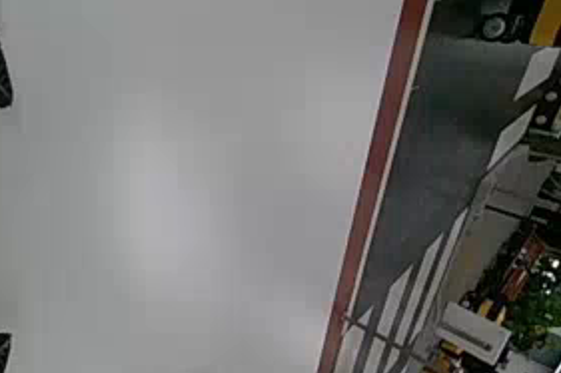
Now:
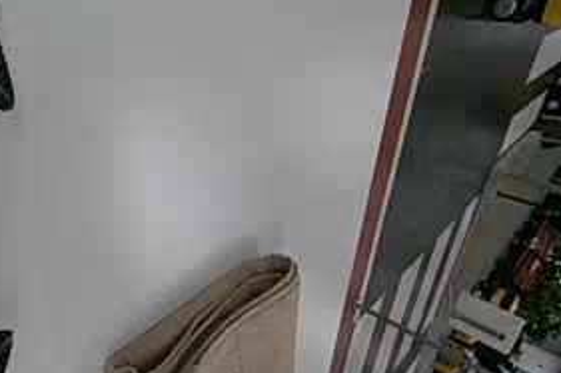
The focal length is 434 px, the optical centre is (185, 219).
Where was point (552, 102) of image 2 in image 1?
[539, 117]
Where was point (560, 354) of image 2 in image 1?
[545, 363]
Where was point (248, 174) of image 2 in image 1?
[225, 245]
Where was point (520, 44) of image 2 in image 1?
[509, 62]
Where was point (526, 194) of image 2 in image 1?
[513, 208]
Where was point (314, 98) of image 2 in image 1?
[291, 169]
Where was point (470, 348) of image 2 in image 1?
[457, 357]
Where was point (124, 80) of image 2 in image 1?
[103, 186]
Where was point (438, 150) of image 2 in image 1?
[427, 165]
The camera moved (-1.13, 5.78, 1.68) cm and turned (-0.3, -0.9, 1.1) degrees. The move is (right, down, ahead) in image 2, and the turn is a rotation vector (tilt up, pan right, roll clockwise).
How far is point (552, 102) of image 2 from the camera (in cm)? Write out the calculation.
Match in image 1: (539, 117)
Lens distortion: small
Without the rotation = (539, 117) rotated by (0.3, 0.9, -1.1) degrees = (549, 106)
Parallax in y = 106 - 102 = 4 px, too small to triangulate
Estimated depth ≈ 653.2 cm
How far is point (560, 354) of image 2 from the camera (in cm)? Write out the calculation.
Match in image 1: (545, 363)
Lens distortion: small
Without the rotation = (545, 363) rotated by (0.3, 0.9, -1.1) degrees = (559, 355)
Parallax in x = 559 - 560 = -1 px, too small to triangulate
Estimated depth ≈ 914.8 cm
